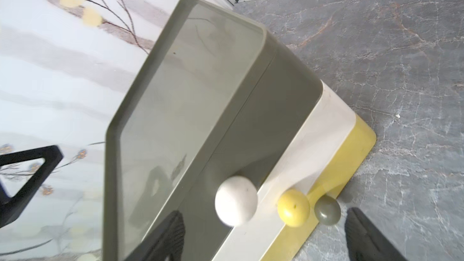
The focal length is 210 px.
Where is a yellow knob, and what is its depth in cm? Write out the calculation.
Position in the image: (292, 205)
Edge pixels: (282, 219), (305, 196)
Size in pixels = sqrt((305 - 282)^2 + (219 - 196)^2) = 33 px
Physical size: about 2.7 cm
Distance from the camera = focal length * physical size / size in pixels = 210 * 2.7 / 33 = 17.2 cm
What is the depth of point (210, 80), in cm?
16.6
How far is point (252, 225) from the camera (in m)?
0.187
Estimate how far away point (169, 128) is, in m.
0.184
